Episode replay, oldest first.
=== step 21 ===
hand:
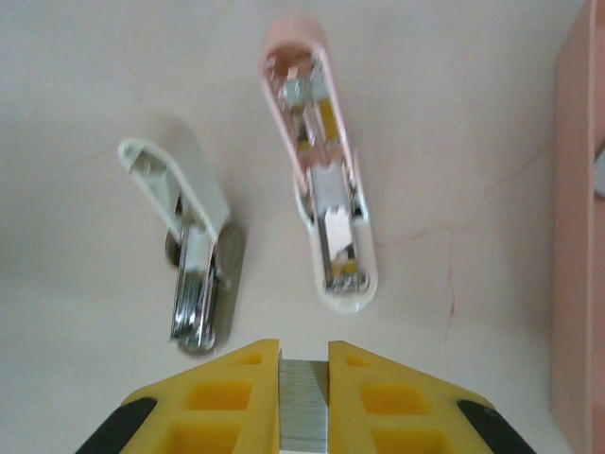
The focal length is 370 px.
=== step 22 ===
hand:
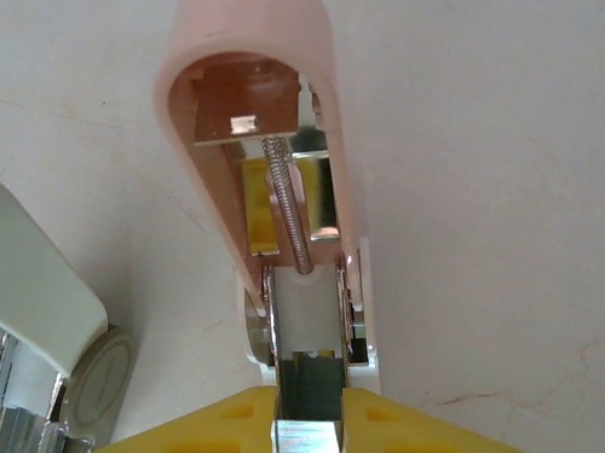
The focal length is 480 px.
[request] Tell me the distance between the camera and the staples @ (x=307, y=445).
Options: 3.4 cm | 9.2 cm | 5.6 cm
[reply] 9.2 cm
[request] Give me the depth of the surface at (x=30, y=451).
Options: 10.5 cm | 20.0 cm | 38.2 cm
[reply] 10.5 cm
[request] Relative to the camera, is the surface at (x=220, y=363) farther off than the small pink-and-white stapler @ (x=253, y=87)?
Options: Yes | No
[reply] Yes
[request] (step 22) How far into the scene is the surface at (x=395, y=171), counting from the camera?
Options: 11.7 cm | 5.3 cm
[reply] 11.7 cm
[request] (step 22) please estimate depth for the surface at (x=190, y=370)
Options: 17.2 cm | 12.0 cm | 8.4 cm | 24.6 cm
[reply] 12.0 cm
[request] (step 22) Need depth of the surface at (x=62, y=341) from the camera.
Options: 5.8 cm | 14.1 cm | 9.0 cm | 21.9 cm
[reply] 9.0 cm
